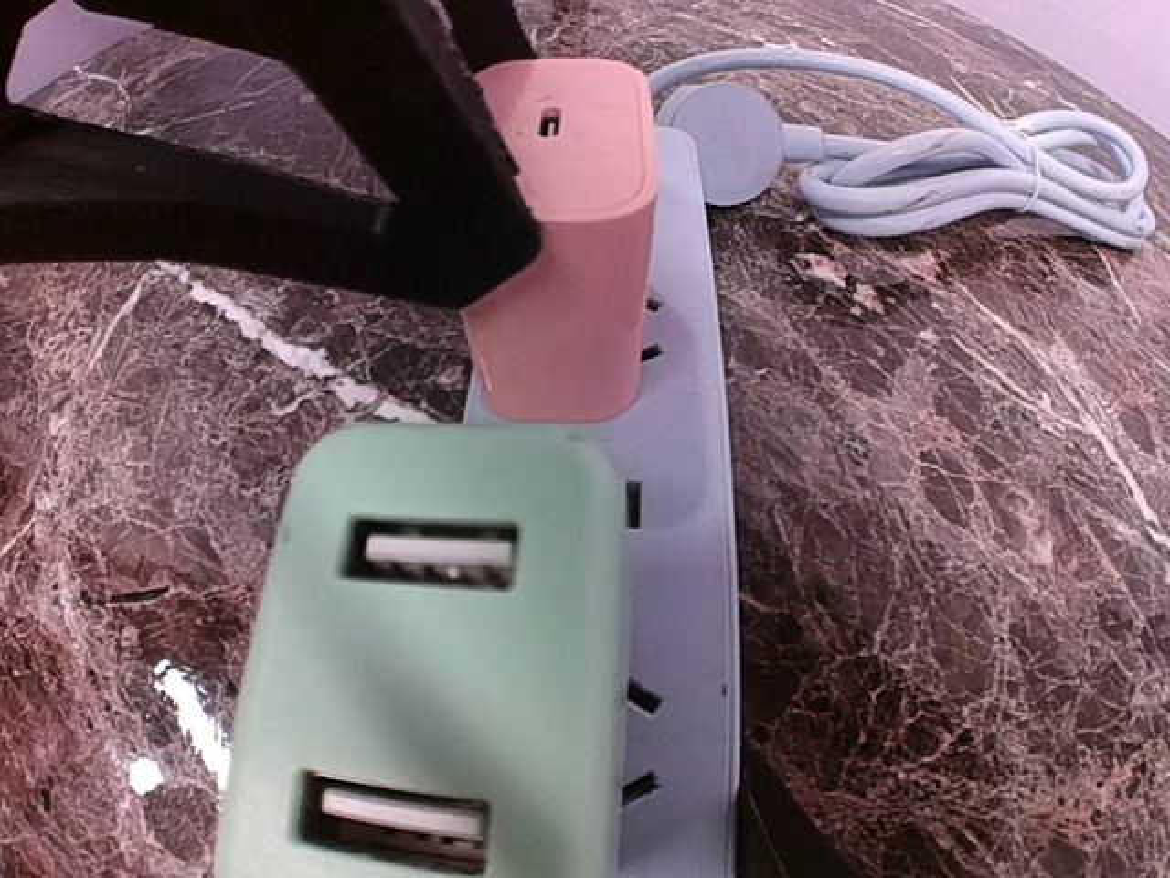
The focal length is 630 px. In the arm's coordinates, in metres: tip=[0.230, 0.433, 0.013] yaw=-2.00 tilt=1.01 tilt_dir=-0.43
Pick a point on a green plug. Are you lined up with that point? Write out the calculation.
Green plug: at (439, 677)
Going straight down, the gripper lands at: (570, 759)
Gap right in the picture: about -0.007 m
Gap up in the picture: about 0.001 m
Picture right, in the arm's axes = (cos(yaw), sin(yaw)) = (cos(-2.00), sin(-2.00)) = (-0.416, -0.909)
Picture up, in the arm's axes = (-sin(yaw), cos(yaw)) = (0.909, -0.416)
Move = gap right * picture right + gap up * picture up = -0.007 * (-0.416, -0.909) + 0.001 * (0.909, -0.416) = (0.004, 0.006) m
New position = tip + move = (0.230, 0.433) + (0.004, 0.006) = (0.234, 0.439) m
Distance to move = sqrt(0.004^2 + 0.006^2) = 0.007 m
Lined up (within 0.02 m)? 0.007 < 0.02, so yes
